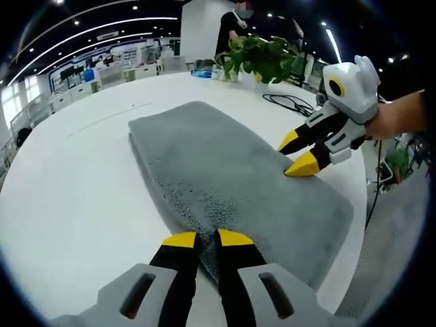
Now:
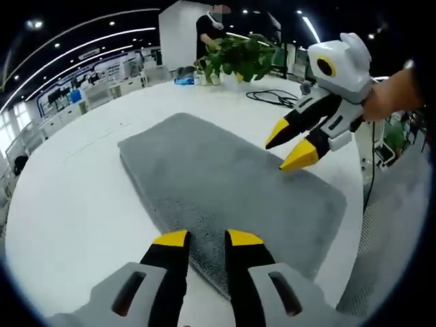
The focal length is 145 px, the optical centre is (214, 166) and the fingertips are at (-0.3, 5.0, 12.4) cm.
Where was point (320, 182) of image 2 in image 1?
[329, 188]
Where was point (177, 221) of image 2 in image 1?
[188, 208]
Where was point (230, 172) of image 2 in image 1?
[241, 166]
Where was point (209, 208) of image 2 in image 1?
[223, 200]
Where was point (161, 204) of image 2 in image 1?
[172, 189]
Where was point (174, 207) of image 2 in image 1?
[186, 195]
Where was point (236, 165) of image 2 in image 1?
[247, 161]
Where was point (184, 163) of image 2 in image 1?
[199, 150]
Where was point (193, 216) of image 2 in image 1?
[205, 207]
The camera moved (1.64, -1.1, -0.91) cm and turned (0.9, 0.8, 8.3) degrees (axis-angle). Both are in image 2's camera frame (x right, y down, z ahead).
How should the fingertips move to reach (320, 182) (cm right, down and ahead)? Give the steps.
Same point in image 1: (329, 188)
Lens distortion: too large to triangulate
Depth ≈ 16.5 cm
Right of the camera ≈ 15.0 cm
Down from the camera ≈ 2.3 cm
Offset = (right, down, depth) - fingertips = (15.0, 2.3, 16.5) - (-0.3, 5.0, 12.4) = (15.3, -2.7, 4.1) cm
Would the fingertips close on that exact spot? no
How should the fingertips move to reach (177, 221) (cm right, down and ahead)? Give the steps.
Same point in image 1: (188, 208)
Lens distortion: too large to triangulate
Depth ≈ 13.1 cm
Right of the camera ≈ -3.6 cm
Down from the camera ≈ 5.4 cm
Offset = (right, down, depth) - fingertips = (-3.6, 5.4, 13.1) - (-0.3, 5.0, 12.4) = (-3.3, 0.4, 0.7) cm
Would the fingertips close on that exact spot? maybe
